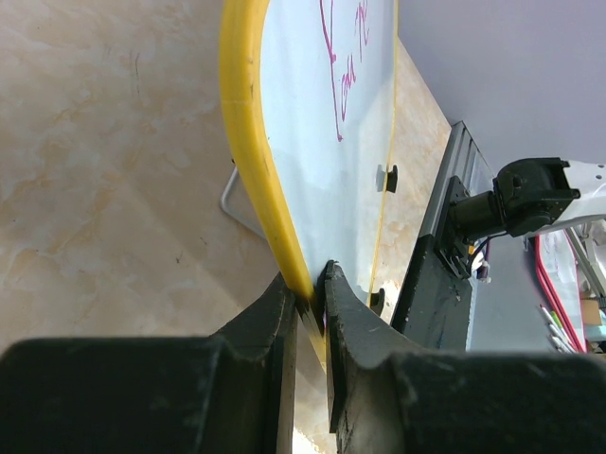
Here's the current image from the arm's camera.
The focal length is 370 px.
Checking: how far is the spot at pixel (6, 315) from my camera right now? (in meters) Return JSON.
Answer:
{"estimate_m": 0.162}
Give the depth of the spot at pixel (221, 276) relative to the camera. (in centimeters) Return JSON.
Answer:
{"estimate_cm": 24.6}
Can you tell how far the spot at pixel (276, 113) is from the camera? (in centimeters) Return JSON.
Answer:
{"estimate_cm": 8.0}
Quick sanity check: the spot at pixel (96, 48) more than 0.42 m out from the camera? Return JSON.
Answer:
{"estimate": false}
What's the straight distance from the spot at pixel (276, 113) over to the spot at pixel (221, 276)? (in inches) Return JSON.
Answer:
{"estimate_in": 7.2}
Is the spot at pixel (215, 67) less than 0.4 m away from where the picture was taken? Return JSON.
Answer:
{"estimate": true}
